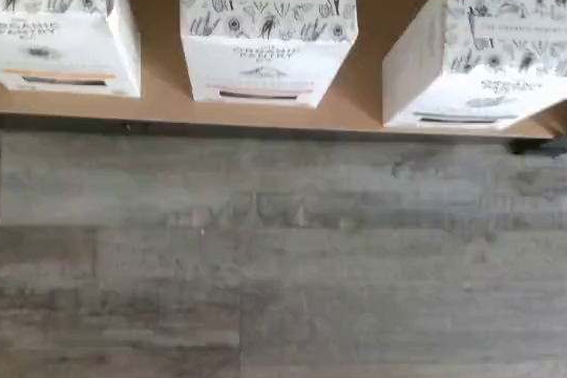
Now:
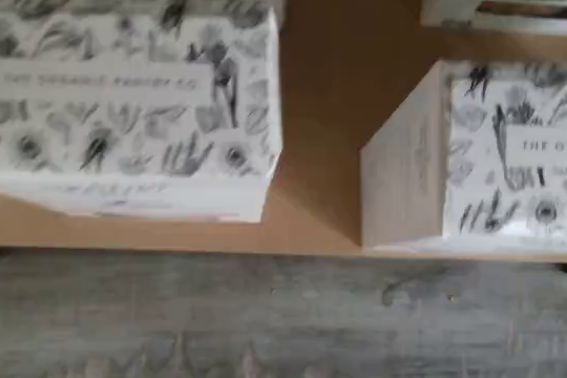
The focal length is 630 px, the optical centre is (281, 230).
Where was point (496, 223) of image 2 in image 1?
[469, 66]
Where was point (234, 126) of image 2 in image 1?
[337, 14]
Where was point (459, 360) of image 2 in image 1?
[443, 213]
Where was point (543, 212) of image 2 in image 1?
[492, 61]
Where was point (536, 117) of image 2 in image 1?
[489, 13]
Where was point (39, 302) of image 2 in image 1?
[159, 170]
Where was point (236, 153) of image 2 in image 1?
[338, 29]
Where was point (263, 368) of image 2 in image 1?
[311, 217]
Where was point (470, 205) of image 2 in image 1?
[456, 57]
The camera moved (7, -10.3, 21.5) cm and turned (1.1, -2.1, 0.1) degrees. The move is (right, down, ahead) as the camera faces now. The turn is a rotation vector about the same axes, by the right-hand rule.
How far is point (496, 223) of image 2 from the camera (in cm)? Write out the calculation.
Same point in image 1: (469, 66)
Lens distortion: small
Corrected for the turn = (469, 66) rotated by (-1.1, 2.1, -0.1) degrees = (493, 77)
Disparity in y = 77 - 223 = -146 px
Pixels from centre = 77 - 230 = -153 px
Depth = (focal length * move down - pixels from centre * move ahead) / disparity = (630 * (-10.3) - (-153) * 21.5) / (-146) = (-6489 - (-3289.5)) / (-146) = -3199.5 / (-146) = 21.9 cm
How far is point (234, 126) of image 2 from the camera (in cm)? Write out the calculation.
Same point in image 1: (337, 14)
Lens distortion: small
Corrected for the turn = (337, 14) rotated by (-1.1, 2.1, -0.1) degrees = (360, 26)
Disparity in x = 360 - 234 = 126 px
Pixels from centre = 360 - 281 = 79 px
Depth = (focal length * move right - pixels from centre * move ahead) / disparity = (630 * 7 - 79 * 21.5) / 126 = (4410 - 1698.5) / 126 = 2711.5 / 126 = 21.5 cm
